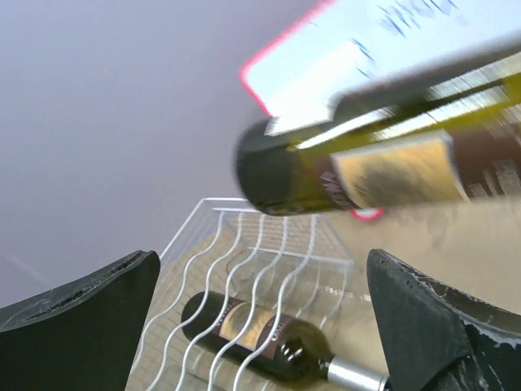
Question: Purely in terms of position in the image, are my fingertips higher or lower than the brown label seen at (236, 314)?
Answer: Higher.

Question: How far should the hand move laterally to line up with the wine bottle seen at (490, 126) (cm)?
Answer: 9.7 centimetres to the right.

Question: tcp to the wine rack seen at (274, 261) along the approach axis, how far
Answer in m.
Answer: About 0.223 metres.

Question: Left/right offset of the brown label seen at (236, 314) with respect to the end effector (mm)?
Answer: 43 millimetres to the left.

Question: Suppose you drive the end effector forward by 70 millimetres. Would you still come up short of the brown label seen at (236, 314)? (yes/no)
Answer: Yes.

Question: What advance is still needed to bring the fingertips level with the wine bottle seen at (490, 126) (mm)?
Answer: About 40 millimetres.

